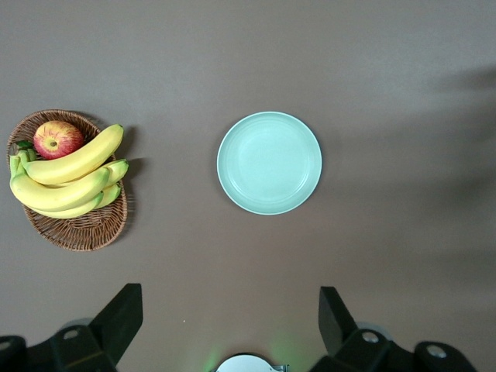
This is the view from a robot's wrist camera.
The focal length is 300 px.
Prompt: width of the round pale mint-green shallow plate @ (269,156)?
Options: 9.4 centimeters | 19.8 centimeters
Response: 19.8 centimeters

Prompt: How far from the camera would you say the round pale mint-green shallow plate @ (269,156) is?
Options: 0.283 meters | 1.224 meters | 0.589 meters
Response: 0.589 meters

